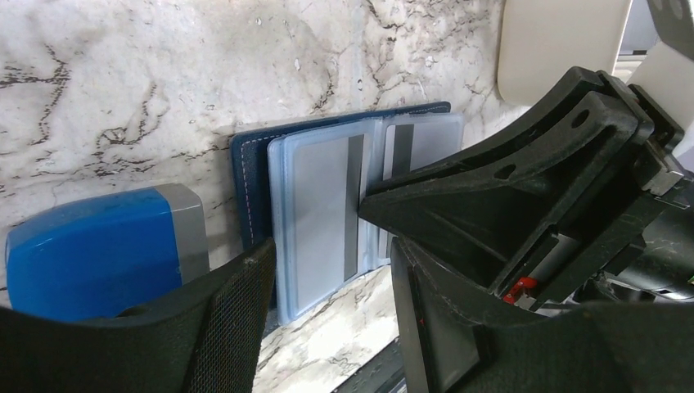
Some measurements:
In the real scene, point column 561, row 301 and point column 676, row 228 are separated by 52 millimetres, point to point.
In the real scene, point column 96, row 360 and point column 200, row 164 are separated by 99 millimetres, point to point.
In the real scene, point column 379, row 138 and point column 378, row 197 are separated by 32 millimetres, point to point.
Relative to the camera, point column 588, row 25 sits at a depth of 220 millimetres.
